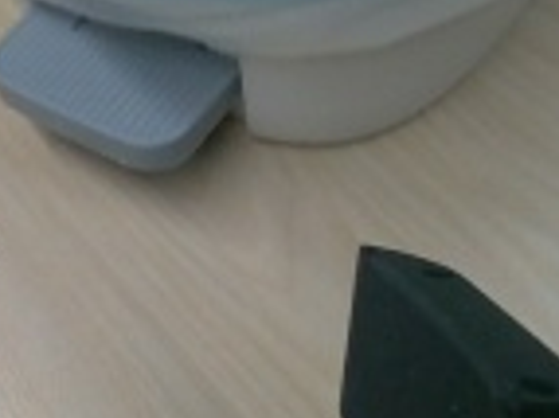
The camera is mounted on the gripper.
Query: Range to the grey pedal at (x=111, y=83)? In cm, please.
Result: Depth: 22.9 cm.
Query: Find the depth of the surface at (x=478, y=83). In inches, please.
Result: Roughly 10.5 in.
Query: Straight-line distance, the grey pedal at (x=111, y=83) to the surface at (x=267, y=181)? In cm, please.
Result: About 5.3 cm, straight-line.
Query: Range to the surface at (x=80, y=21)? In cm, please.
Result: It's 24.2 cm away.
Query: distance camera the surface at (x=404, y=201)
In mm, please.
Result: About 245 mm from the camera.
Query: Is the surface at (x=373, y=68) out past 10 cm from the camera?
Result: Yes.
